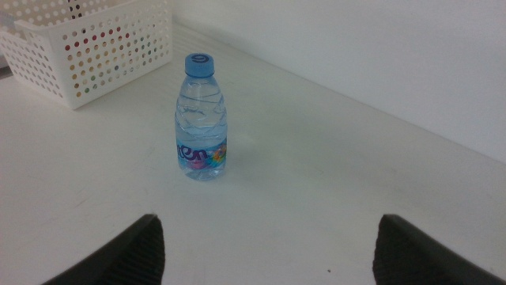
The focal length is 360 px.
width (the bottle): 6.0 cm
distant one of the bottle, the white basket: the white basket
